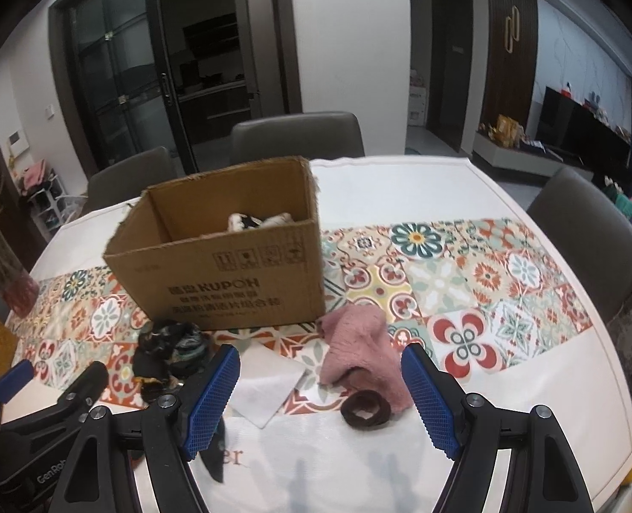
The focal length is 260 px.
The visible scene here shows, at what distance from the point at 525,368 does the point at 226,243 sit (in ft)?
1.25

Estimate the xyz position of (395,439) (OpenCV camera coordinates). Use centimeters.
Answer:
(8.0, 18.3, 21.0)

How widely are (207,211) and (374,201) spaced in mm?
316

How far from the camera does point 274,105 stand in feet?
4.62

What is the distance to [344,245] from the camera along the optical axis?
0.42 m

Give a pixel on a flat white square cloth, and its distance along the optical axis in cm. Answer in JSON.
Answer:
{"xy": [265, 388], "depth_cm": 25.4}

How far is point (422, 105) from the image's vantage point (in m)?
3.04

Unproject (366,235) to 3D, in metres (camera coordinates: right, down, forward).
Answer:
(0.083, -0.036, 0.435)

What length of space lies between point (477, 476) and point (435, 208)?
510mm

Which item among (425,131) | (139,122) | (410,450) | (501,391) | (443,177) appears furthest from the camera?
(425,131)

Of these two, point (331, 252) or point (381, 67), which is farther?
point (381, 67)

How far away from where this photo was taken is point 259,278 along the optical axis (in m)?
0.25

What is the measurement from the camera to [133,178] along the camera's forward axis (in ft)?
2.16

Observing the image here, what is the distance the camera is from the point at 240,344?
0.31 meters

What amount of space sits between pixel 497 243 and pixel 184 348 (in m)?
0.52

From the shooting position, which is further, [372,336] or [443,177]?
[443,177]

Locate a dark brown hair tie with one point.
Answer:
(365, 411)

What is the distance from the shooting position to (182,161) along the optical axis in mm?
1480

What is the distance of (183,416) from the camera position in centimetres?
6.6
